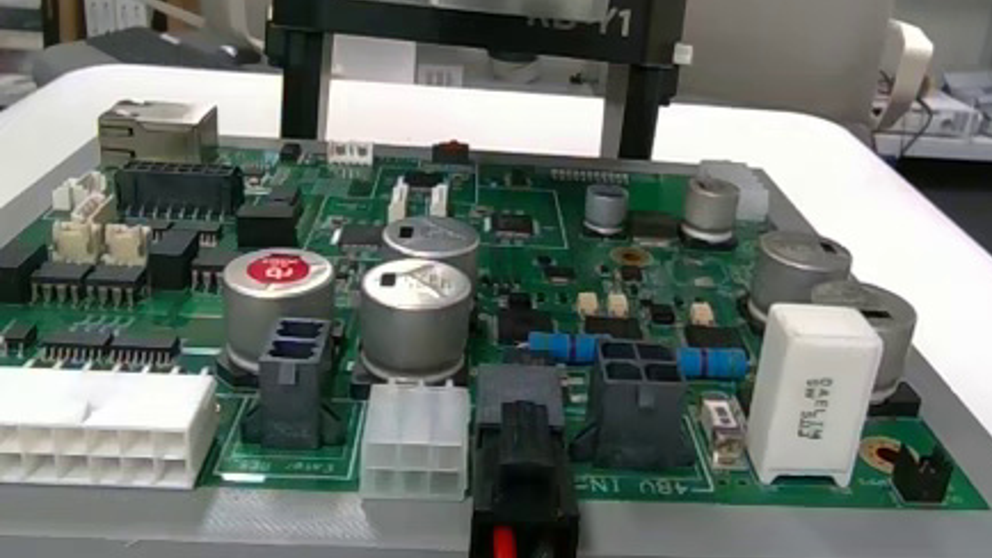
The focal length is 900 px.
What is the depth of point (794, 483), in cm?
13.6
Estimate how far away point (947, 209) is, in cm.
283.7
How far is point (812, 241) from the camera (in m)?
0.185
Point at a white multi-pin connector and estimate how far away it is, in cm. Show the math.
Pixel: (44, 426)
Edges: (106, 486), (109, 374)
Size in pixels = sqrt((109 - 106)^2 + (486 - 374)^2) = 112 px
Physical size: about 1.6 cm
Depth = focal length * physical size / size in pixels = 900 * 1.6 / 112 = 12.9 cm
